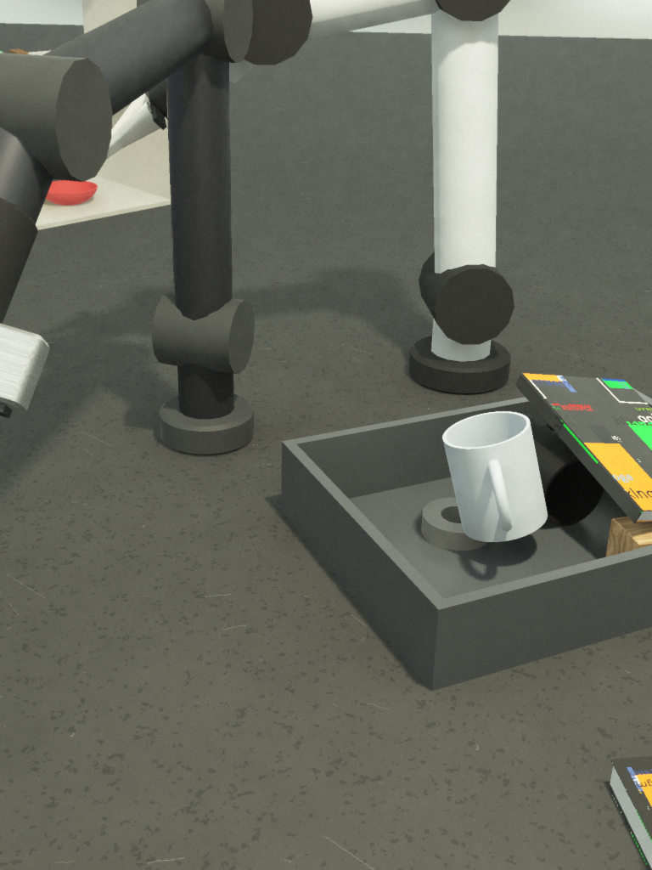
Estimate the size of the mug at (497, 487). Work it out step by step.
Physical size ≈ 12.0 cm
Edges: (483, 414), (507, 540)
Size in the image = √((507 − 483)² + (540 − 414)²) = 128 px
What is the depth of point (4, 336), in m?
0.69
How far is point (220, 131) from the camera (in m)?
1.06
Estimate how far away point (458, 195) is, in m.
1.25
